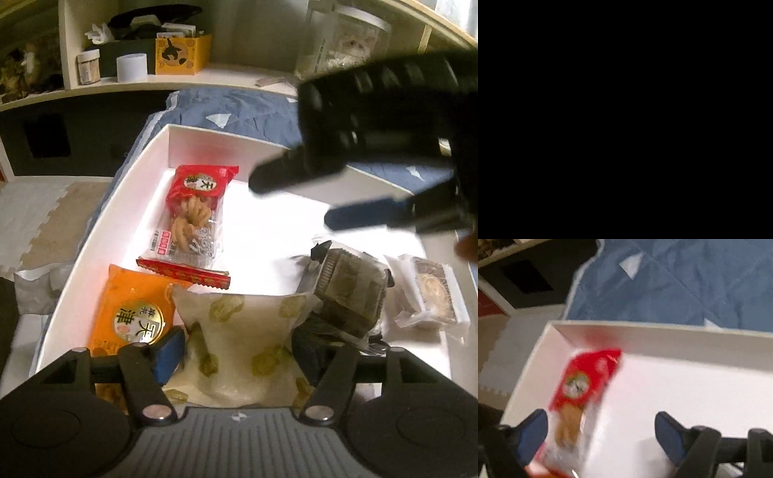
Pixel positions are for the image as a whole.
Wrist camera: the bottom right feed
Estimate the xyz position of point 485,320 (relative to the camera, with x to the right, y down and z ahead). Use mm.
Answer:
(-597, -165, 1016)

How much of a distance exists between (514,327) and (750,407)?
0.852 meters

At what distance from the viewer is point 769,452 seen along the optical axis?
0.256 ft

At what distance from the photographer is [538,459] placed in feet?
0.688

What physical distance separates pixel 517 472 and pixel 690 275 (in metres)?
0.262

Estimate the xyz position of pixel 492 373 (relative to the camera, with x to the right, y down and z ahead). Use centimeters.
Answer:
(-43.5, 4.9, 78.9)

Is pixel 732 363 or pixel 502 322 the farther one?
pixel 502 322

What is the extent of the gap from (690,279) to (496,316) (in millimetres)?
940

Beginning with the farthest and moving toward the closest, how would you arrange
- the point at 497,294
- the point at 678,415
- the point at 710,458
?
the point at 497,294, the point at 678,415, the point at 710,458

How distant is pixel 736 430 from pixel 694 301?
13.4cm

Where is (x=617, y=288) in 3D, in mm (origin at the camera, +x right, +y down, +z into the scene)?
(-9, -85, 313)

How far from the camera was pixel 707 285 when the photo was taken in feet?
0.849

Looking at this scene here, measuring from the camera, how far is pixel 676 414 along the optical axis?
0.697 feet

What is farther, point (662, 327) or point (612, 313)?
point (612, 313)

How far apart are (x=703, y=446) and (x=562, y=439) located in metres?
0.160

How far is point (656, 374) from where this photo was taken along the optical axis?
9.30 inches

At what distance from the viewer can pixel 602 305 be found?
1.026ft

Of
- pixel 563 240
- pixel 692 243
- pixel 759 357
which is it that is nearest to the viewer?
pixel 759 357

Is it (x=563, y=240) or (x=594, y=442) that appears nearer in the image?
(x=594, y=442)

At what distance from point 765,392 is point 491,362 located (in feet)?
2.799

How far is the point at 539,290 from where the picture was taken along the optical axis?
777 millimetres

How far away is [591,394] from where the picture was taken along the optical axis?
0.727ft

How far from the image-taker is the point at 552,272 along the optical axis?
0.677 metres
